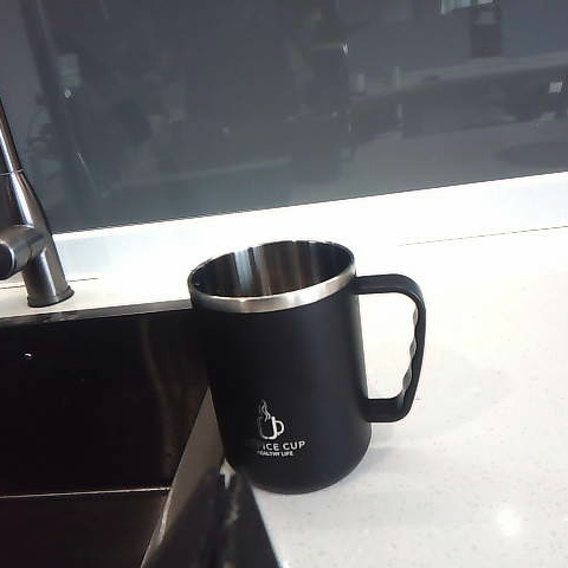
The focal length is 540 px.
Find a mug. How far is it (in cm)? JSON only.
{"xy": [275, 304], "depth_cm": 23.5}
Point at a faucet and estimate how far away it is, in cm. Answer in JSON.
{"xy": [21, 247], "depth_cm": 53.4}
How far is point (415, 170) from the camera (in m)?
0.593
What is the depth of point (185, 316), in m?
0.507
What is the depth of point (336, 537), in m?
0.243
